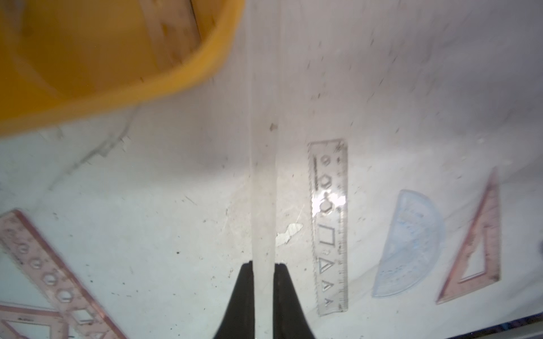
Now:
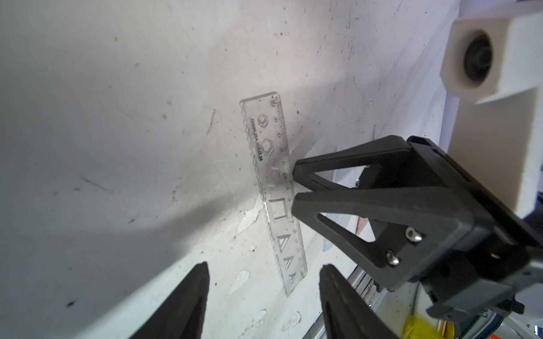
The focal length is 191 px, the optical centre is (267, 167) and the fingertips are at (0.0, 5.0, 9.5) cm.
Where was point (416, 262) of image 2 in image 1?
out of view
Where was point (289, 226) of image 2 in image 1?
[334, 255]
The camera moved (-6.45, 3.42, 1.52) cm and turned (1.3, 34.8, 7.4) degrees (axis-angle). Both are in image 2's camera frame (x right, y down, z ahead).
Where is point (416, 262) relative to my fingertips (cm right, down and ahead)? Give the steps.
Same point in image 1: out of view, so can't triangulate
Estimated depth ≈ 10.7 cm
Right of the camera ≈ 8.4 cm
Down from the camera ≈ 5.0 cm
From the fingertips = (right, down, depth) - fingertips = (8.4, 5.0, 10.7) - (0.0, 5.0, 9.5) = (8.4, 0.0, 1.2) cm
Would the fingertips close on that exact spot? no
